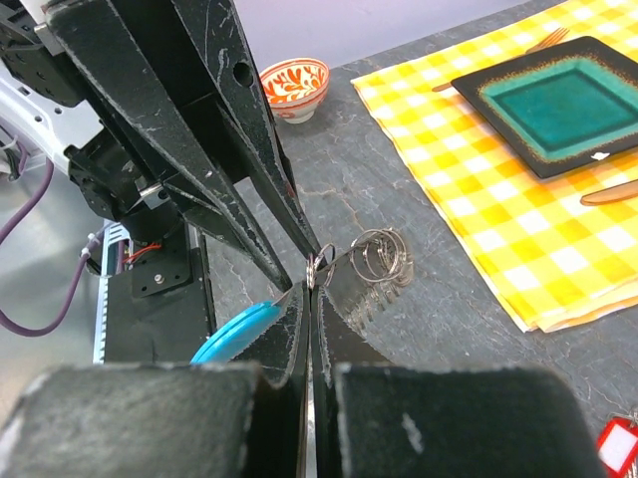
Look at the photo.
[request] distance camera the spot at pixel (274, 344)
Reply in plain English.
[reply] The spot at pixel (274, 344) has a depth from the camera of 0.091 meters.
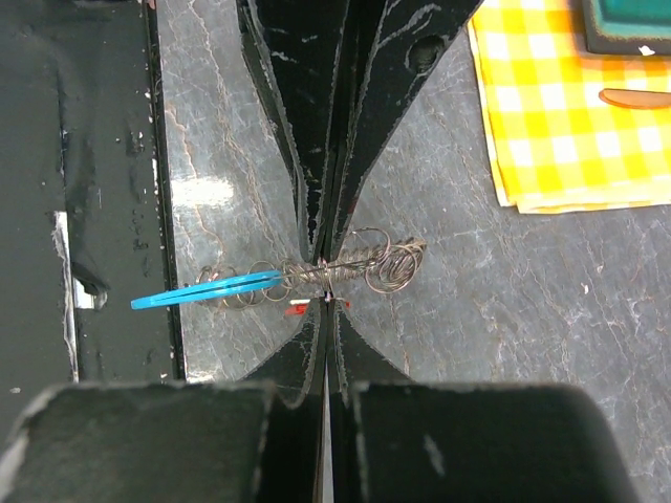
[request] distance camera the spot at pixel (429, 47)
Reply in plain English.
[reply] The spot at pixel (429, 47) has a depth from the camera of 0.084 meters.
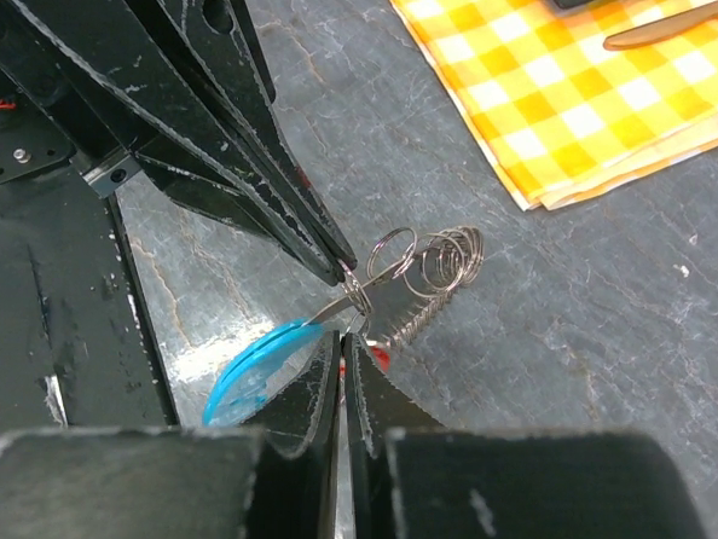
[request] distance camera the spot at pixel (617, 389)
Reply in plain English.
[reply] The spot at pixel (617, 389) has a depth from the camera of 0.298 meters.
